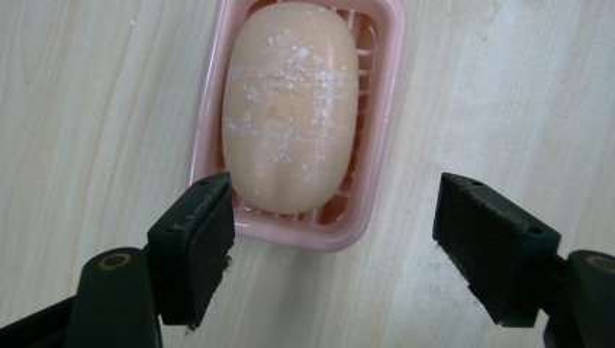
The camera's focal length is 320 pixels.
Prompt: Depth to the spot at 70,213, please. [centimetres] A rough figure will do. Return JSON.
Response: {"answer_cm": 18}

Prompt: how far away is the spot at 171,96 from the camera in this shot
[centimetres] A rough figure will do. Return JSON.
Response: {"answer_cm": 17}

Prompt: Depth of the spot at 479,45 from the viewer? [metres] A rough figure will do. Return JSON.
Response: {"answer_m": 0.16}

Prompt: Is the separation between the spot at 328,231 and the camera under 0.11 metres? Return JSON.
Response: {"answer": false}

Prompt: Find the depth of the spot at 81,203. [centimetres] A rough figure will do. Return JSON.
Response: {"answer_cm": 18}

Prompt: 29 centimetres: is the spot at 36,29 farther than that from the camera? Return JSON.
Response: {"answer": false}

